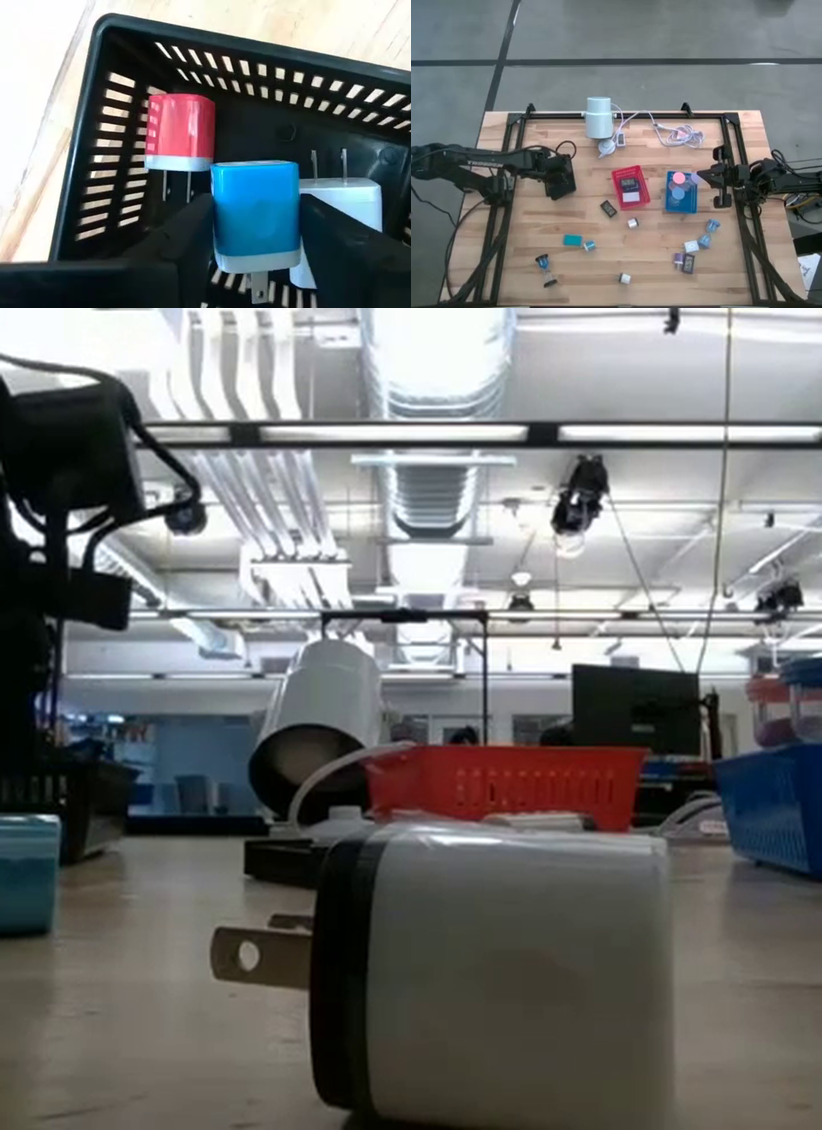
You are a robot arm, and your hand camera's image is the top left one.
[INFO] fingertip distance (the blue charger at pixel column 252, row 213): 1.8 cm
